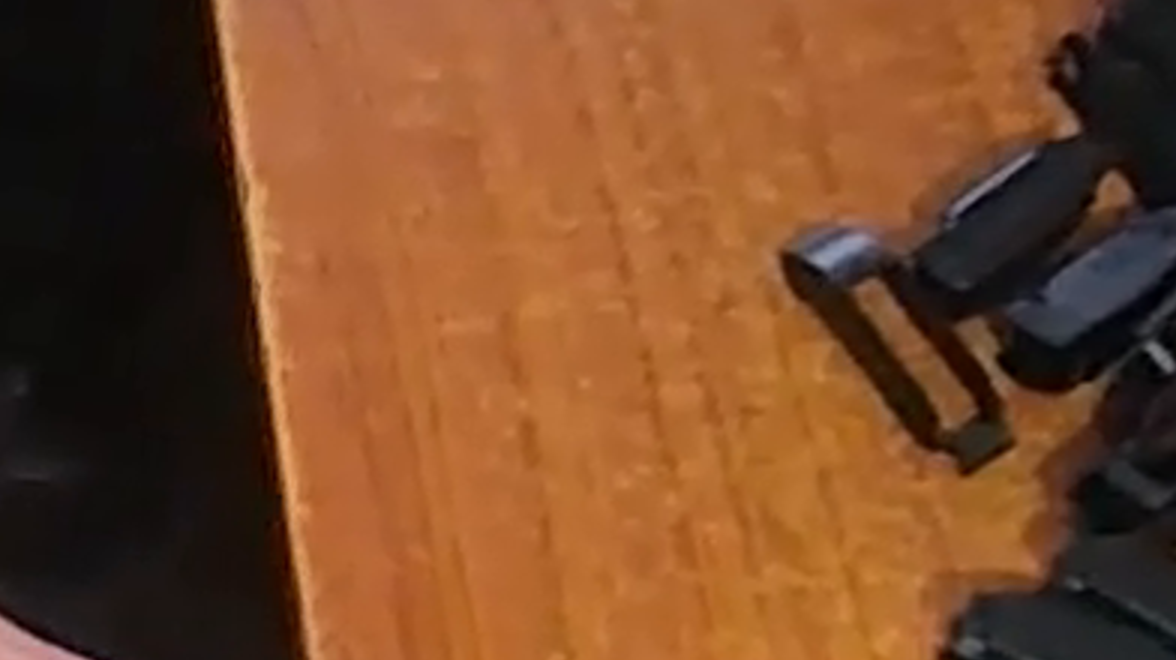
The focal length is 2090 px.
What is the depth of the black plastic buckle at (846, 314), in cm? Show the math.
Endpoints: (812, 228), (997, 458)
Actual size ≈ 5.7 cm
Size in the image = sqrt((997 - 812)^2 + (458 - 228)^2) = 295 px
Depth = focal length * actual size / size in the image = 2090 * 5.7 / 295 = 40.4 cm
